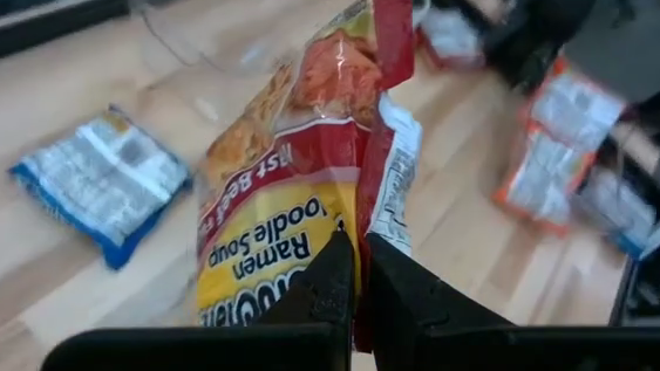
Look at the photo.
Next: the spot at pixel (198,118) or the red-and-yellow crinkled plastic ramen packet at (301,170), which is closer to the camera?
the red-and-yellow crinkled plastic ramen packet at (301,170)
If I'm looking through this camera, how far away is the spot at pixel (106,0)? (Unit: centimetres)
44.2 cm
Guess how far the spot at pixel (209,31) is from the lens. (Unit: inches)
19.4 in
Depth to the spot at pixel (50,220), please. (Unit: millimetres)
330 mm
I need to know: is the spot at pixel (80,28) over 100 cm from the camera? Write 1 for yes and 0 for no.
0
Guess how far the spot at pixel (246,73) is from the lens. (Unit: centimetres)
49.0 cm
